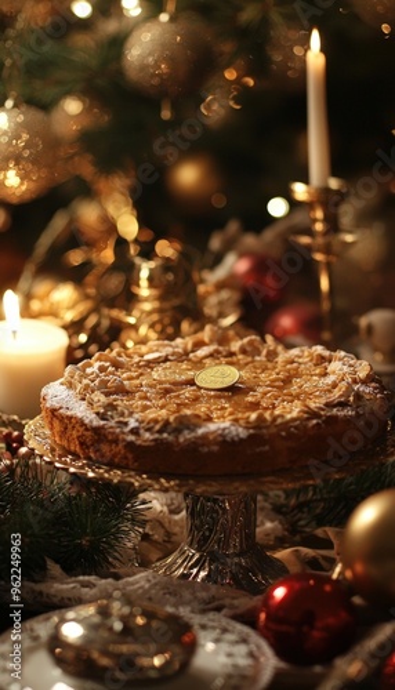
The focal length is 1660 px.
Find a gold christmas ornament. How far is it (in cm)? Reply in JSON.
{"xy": [169, 55], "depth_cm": 146.1}
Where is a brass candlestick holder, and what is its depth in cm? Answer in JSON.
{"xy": [323, 240], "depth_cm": 150.8}
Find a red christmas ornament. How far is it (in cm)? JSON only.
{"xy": [307, 618], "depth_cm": 109.8}
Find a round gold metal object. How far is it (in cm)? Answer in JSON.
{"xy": [122, 642], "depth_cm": 106.2}
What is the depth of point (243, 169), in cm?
186.5
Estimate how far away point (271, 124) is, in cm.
181.7
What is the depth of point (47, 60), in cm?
159.3
